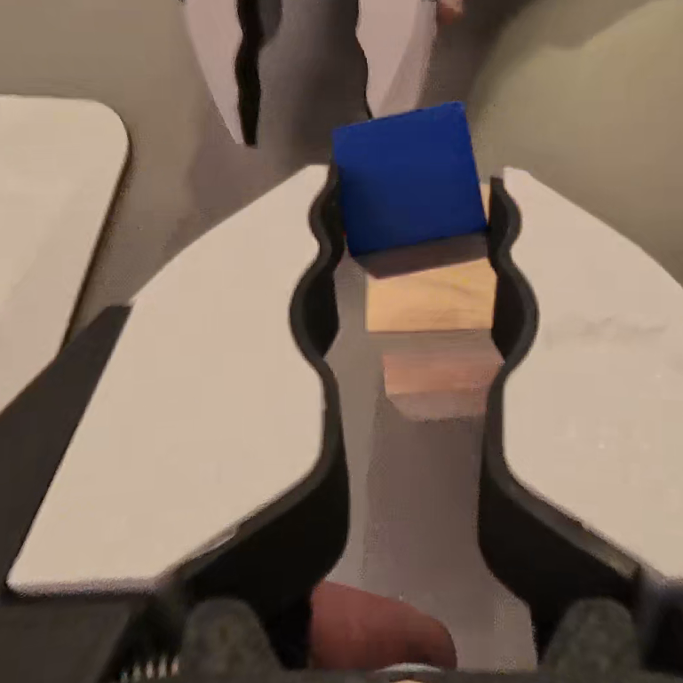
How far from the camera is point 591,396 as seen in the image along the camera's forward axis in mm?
79

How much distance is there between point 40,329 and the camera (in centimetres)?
30.1

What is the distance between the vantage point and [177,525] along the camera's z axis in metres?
0.072

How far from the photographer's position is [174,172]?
0.311 meters

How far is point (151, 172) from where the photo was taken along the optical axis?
314 mm

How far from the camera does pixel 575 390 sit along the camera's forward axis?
8.0cm

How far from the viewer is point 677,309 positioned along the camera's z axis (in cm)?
8.8
